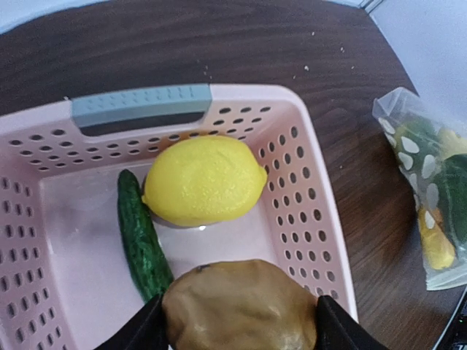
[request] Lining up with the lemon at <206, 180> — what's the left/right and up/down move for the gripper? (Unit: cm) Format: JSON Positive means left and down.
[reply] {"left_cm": 2.2, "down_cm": -2.7}
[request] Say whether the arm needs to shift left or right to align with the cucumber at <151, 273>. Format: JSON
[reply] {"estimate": "left"}
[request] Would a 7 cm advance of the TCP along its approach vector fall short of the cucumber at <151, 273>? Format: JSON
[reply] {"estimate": false}
